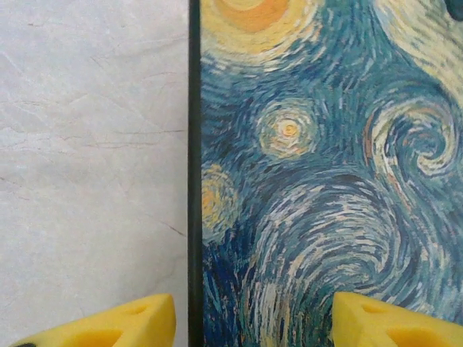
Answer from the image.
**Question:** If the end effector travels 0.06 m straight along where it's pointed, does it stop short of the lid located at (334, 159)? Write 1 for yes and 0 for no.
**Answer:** 0

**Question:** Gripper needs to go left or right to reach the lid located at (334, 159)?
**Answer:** Right.

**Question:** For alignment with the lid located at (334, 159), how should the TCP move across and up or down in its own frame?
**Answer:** 0.028 m right; 0.035 m up.

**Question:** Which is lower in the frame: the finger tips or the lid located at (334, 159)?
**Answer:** The finger tips.

